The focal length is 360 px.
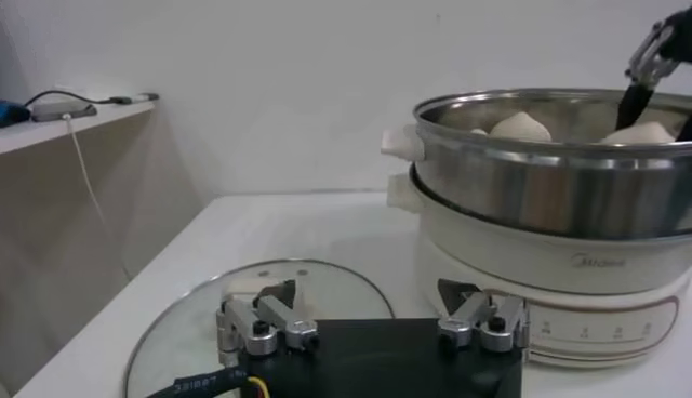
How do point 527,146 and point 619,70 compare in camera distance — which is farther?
point 619,70

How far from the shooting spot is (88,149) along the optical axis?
753 mm

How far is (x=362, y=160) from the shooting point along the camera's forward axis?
0.728 metres

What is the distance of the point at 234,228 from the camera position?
2.083ft

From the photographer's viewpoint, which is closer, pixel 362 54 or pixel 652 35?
pixel 652 35

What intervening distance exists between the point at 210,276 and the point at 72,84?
532 millimetres

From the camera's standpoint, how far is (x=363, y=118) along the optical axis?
69.4 centimetres

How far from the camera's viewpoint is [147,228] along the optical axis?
82.8 cm

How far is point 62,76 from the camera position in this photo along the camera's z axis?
0.700 m

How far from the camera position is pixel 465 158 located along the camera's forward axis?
299 mm

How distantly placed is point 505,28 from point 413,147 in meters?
0.402

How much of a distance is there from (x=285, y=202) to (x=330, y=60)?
28.7 centimetres

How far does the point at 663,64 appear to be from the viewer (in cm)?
33.4

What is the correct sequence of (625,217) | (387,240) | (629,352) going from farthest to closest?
(387,240) → (629,352) → (625,217)

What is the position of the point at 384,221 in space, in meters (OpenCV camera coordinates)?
(0.062, 0.033, 0.629)

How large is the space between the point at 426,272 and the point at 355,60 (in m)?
0.425

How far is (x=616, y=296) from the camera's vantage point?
0.289 metres

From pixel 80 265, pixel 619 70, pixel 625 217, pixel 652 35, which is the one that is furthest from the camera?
pixel 80 265

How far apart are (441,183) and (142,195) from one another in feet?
2.349

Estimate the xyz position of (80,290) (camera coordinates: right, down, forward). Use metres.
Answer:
(-0.701, 0.229, 0.916)

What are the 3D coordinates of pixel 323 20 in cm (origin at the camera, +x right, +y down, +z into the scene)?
(-4.5, -32.3, 62.7)

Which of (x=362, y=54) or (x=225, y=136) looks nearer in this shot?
(x=362, y=54)

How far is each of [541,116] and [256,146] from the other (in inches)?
20.35
